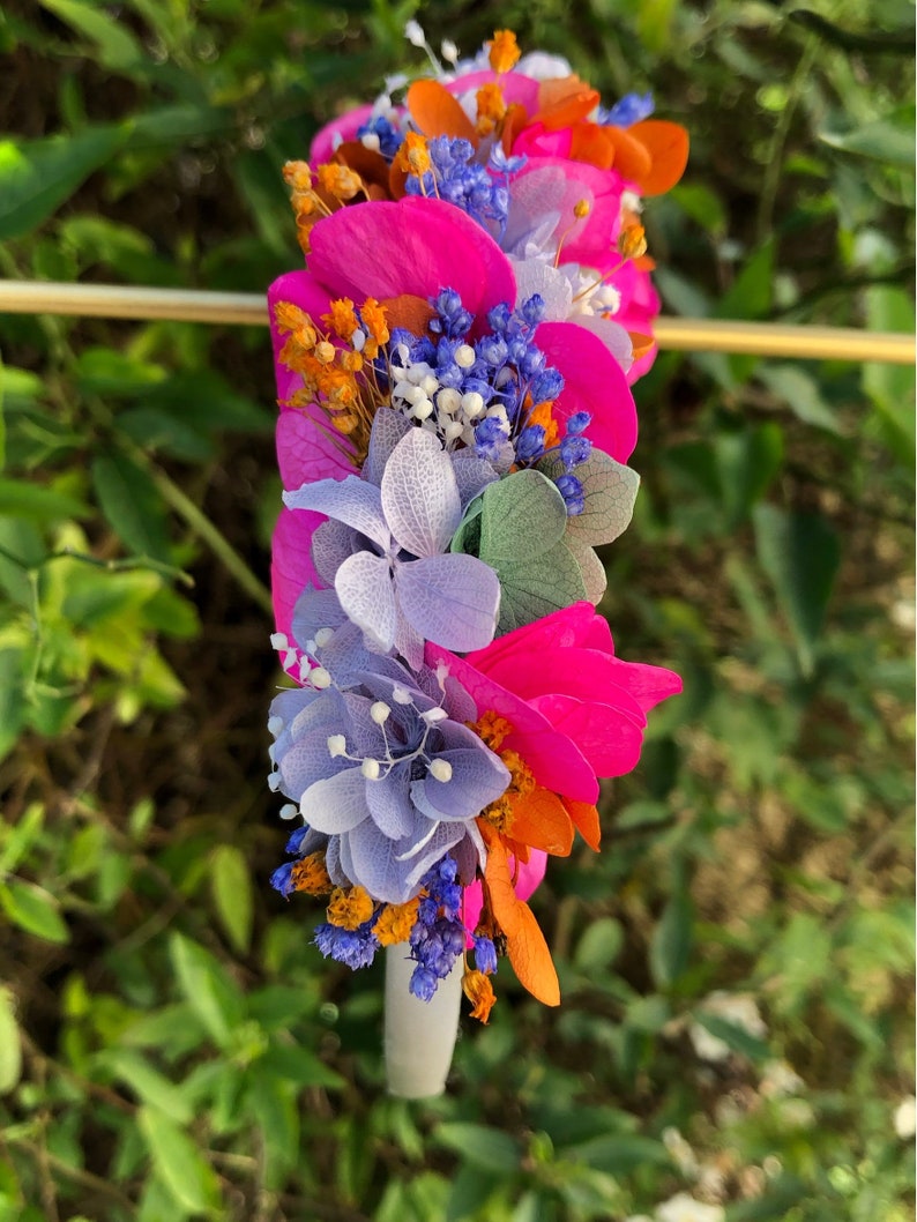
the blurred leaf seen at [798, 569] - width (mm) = 22
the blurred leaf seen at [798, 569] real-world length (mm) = 49
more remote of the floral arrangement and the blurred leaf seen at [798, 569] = blurred leaf
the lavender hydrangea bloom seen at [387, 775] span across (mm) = 41
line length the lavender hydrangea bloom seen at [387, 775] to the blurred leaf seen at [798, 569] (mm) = 215
